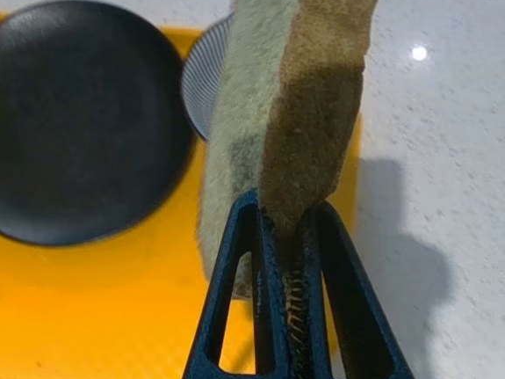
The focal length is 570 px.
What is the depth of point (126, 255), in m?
0.433
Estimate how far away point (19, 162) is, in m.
0.436
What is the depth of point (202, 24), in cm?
45.7
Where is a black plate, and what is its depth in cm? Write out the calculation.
Pixel: (66, 134)
Endpoints: (44, 2), (80, 242)
Apparent size = √((80 - 44)² + (242 - 2)²) = 243 px
True size ≈ 19.4 cm
Depth = focal length · true size / apparent size = 570 · 19.4 / 243 = 45.5 cm
